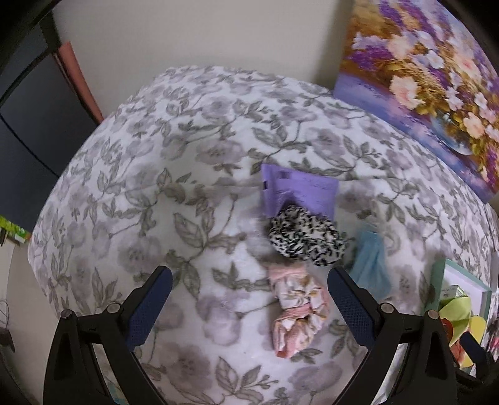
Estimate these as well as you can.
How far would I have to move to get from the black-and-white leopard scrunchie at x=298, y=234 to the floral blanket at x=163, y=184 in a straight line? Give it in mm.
About 192mm apart.
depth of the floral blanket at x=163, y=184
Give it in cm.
Depth: 25.1cm.
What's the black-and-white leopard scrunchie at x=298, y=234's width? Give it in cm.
Looks like 5.0cm.
